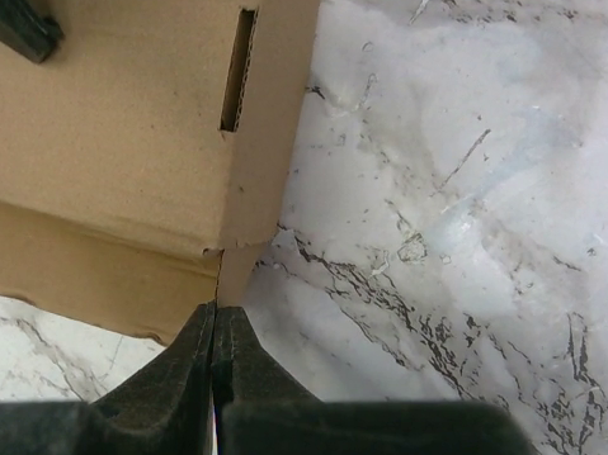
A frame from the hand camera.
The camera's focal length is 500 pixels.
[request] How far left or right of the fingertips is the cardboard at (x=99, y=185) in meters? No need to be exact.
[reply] left 0.03 m
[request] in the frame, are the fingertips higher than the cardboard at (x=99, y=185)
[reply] no
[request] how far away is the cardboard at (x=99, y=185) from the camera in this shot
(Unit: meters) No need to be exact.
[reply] 0.14 m
